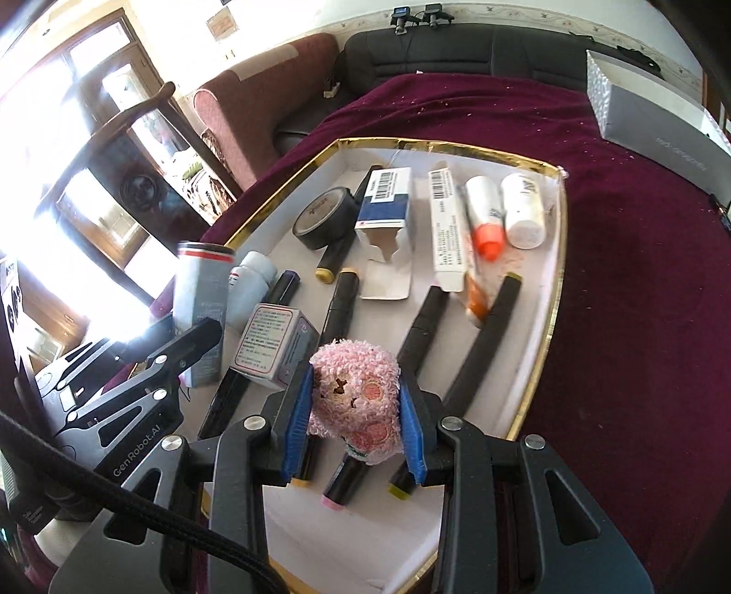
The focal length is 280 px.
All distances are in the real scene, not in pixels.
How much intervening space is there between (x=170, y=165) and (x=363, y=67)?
1.996 meters

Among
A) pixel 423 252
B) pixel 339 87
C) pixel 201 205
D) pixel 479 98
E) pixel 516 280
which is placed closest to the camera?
pixel 516 280

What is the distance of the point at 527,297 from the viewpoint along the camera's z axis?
15.7 cm

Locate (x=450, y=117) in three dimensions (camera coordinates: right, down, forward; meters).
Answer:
(0.139, -0.255, 0.315)

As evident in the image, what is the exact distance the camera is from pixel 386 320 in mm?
181

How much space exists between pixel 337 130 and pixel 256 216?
22.7 centimetres

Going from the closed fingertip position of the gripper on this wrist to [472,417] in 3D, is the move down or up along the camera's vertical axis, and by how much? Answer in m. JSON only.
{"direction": "down", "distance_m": 0.026}

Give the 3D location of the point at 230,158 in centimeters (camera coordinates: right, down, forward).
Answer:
(-59.2, -69.6, 116.7)

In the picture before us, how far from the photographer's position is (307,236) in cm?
21.3

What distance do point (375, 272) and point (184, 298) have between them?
0.433ft

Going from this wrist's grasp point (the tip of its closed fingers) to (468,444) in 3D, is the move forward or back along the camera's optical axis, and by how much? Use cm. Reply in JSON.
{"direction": "back", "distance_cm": 6.3}

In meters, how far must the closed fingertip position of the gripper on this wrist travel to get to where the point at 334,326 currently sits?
0.052

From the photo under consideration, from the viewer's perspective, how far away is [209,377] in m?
0.171

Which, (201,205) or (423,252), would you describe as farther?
(201,205)

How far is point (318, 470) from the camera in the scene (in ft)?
0.450

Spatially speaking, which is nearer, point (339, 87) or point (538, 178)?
point (538, 178)

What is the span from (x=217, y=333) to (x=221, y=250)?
0.051 meters

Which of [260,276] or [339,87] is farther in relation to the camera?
[339,87]

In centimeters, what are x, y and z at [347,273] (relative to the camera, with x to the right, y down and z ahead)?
(-0.2, -1.9, 19.6)

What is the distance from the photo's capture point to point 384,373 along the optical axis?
0.109 m

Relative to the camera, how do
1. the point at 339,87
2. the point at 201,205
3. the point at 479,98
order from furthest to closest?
the point at 201,205
the point at 339,87
the point at 479,98

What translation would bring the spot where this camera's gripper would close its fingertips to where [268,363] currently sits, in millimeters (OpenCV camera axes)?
(-46, -2, 18)

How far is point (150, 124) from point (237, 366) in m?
3.368

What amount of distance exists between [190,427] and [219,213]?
167.0cm

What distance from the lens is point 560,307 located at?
14.8 centimetres

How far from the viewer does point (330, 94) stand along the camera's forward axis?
1198mm

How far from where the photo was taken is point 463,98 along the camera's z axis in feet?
1.107
